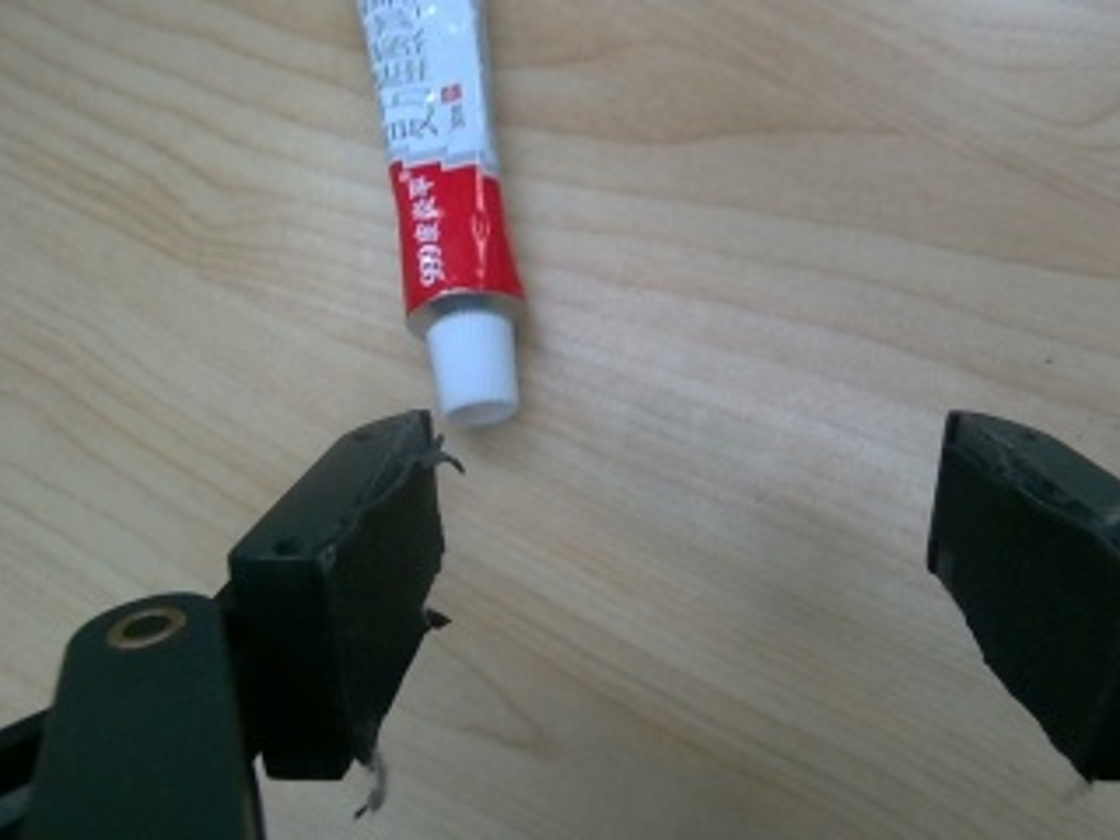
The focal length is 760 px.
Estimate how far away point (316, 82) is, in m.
0.161
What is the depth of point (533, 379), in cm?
14.4
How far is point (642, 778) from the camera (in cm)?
12.7
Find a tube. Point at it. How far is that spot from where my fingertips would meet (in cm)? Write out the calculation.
Where the fingertips would meet: at (685, 463), depth ~ 11.2 cm
Tube: at (463, 316), depth ~ 12.9 cm
Forward = object depth - fingertip depth = 12.9 - 11.2 = 1.7 cm
Right of the fingertips ~ -3.6 cm
Down from the fingertips ~ -2.4 cm
Distance = sqrt(forward**2 + right**2 + down**2) = sqrt(1.7**2 + (-3.6)**2 + (-2.4)**2) = 4.6 cm
